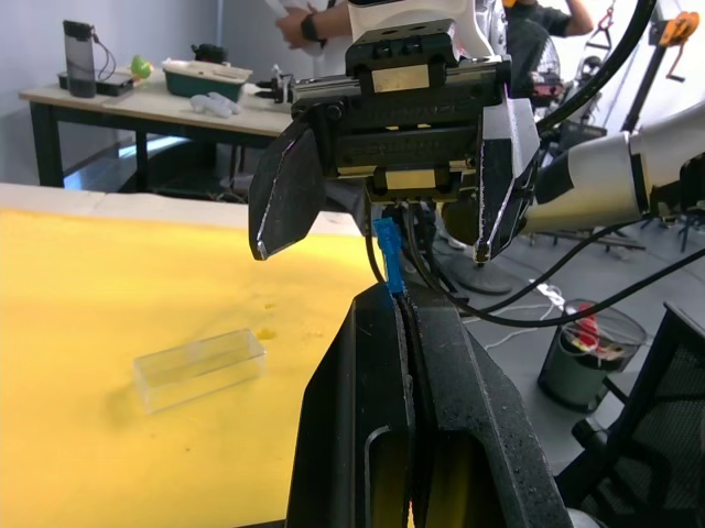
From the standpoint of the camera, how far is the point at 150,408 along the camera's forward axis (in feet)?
0.98

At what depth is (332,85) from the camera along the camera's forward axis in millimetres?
162

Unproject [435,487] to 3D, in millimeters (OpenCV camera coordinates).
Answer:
(12, 32, 61)

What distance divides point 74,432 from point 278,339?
0.530ft

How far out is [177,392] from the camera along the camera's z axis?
315 millimetres

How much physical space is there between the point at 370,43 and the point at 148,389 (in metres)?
0.28

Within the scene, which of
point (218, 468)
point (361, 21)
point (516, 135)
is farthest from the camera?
point (218, 468)

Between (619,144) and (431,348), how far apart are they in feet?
0.97

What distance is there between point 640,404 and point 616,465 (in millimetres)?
132

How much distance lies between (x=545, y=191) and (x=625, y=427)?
0.52m

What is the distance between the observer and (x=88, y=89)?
3.711 feet

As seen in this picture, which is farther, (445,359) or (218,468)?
(218,468)

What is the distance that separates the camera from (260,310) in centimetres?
41.8

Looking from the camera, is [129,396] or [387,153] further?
[129,396]

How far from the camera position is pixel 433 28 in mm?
148

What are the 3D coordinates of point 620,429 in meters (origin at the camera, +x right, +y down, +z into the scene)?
(0.407, 0.253, 0.654)

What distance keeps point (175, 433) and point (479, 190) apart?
25.9cm

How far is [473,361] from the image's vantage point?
0.223ft

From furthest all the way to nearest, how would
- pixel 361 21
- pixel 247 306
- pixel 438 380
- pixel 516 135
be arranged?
pixel 247 306 → pixel 361 21 → pixel 516 135 → pixel 438 380

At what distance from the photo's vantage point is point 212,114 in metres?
1.20

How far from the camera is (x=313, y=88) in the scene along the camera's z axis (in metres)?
0.16

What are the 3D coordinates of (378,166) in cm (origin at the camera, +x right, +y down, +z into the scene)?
(1.0, -3.7, 16.9)

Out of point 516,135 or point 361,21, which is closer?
point 516,135
